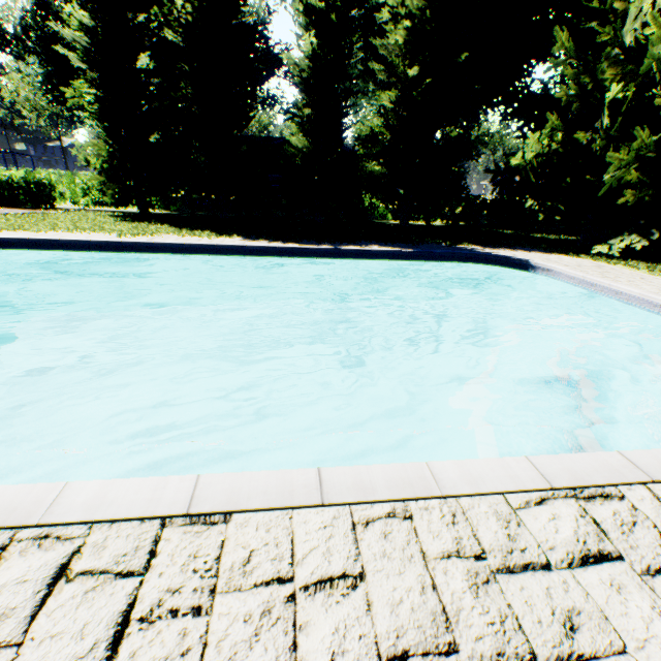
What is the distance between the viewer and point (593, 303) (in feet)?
30.1

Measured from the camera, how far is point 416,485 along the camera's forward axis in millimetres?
2322

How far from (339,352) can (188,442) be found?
4.55 meters

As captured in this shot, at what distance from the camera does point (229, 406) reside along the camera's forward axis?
278 inches

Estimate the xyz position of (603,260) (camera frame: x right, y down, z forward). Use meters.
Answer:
(10.13, -2.58, 12.25)

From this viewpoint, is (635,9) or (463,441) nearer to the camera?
(463,441)

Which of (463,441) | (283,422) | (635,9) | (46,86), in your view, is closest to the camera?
(463,441)

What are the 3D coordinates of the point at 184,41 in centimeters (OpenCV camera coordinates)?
(-650, -1284, 1470)

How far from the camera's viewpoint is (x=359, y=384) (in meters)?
7.82

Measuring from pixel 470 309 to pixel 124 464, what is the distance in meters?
11.6

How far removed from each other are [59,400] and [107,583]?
740cm

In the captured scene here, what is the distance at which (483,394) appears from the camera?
22.2 feet

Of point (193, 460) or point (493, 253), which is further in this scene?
point (493, 253)

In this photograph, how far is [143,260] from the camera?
1089 cm

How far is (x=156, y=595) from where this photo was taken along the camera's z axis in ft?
5.47

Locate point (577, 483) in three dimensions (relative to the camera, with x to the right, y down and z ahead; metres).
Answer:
(1.81, 1.12, 2.42)

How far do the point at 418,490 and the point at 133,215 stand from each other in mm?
20084

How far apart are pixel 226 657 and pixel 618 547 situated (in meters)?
2.30

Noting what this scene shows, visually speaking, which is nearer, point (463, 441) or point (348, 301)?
point (463, 441)

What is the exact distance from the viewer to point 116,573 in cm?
175

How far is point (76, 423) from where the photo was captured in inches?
259

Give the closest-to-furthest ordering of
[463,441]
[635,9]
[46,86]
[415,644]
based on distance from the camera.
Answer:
[415,644] → [463,441] → [635,9] → [46,86]

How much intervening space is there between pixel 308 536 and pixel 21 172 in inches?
1021
